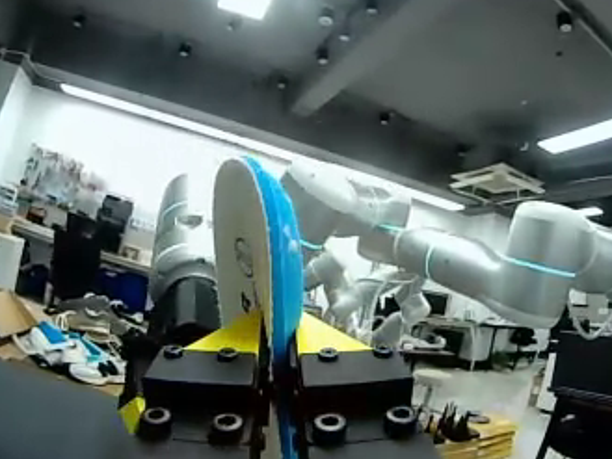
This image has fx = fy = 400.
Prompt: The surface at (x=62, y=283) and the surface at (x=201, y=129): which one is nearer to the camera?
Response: The surface at (x=62, y=283).

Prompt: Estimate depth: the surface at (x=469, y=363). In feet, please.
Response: Around 17.6 ft.

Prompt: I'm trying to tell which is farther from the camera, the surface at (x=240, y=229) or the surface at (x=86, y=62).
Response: The surface at (x=86, y=62).

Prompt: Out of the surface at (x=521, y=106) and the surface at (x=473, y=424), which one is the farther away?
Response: The surface at (x=521, y=106).

